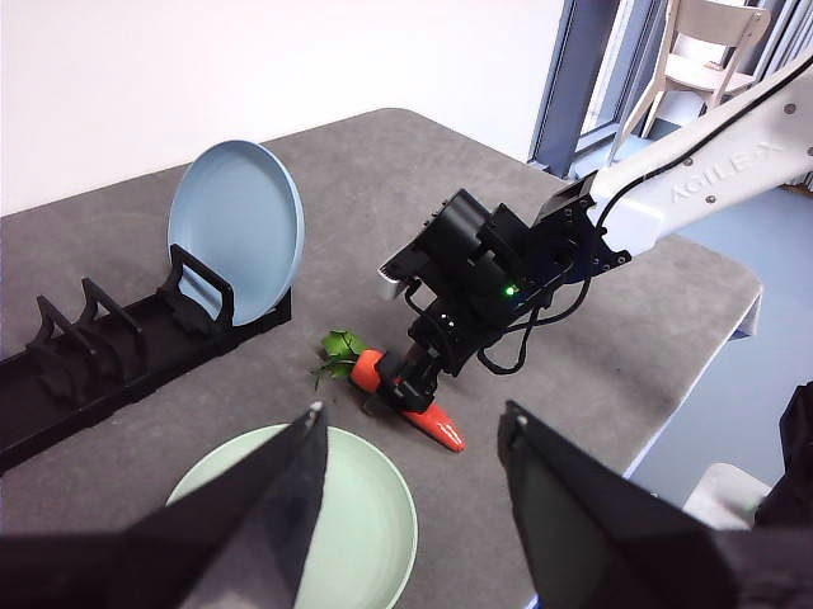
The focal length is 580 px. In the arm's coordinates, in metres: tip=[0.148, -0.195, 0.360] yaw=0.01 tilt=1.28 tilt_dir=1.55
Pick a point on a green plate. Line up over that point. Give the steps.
Green plate: at (360, 561)
Where the gripper would land: below the image
Gap right in the image ≈ -0.006 m
Gap up in the image ≈ 0.162 m
Image right, in the arm's axes = (cos(yaw), sin(yaw)) = (cos(0.01), sin(0.01)) = (1.000, 0.010)
Image up, in the arm's axes = (-sin(yaw), cos(yaw)) = (-0.010, 1.000)
Move = gap right * image right + gap up * image up = -0.006 * (1.000, 0.010) + 0.162 * (-0.010, 1.000) = (-0.008, 0.162) m
Goal = tip + move = (0.148, -0.195) + (-0.008, 0.162) = (0.140, -0.033) m
Length of the move = sqrt((-0.008)^2 + 0.162^2) = 0.162 m
Already lined up (within 0.02 m)? 0.162 >= 0.02, so no
